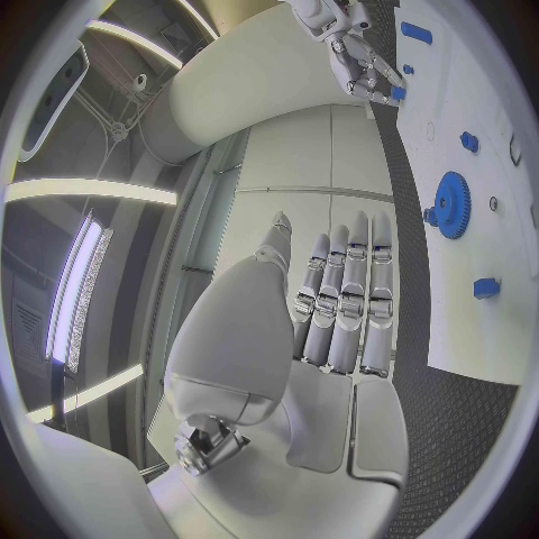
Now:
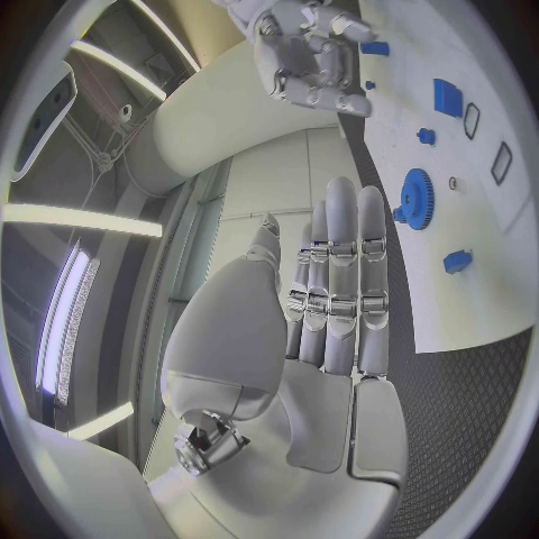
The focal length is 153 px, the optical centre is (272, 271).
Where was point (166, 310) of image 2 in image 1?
[179, 278]
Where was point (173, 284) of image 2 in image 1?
[186, 253]
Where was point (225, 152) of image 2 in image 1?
[243, 122]
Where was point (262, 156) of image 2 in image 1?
[282, 129]
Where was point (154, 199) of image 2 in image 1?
[170, 167]
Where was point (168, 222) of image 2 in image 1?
[184, 191]
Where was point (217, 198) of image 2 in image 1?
[233, 168]
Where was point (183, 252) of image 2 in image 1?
[198, 221]
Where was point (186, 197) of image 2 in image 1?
[203, 166]
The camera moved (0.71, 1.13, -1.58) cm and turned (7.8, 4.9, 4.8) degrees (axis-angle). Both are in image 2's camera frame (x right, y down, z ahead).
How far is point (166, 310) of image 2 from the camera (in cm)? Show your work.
Match in image 1: (179, 278)
Lens distortion: too large to triangulate
Estimated depth ≈ 168.4 cm
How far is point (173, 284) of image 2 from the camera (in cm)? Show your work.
Match in image 1: (186, 253)
Lens distortion: too large to triangulate
Estimated depth ≈ 178.4 cm
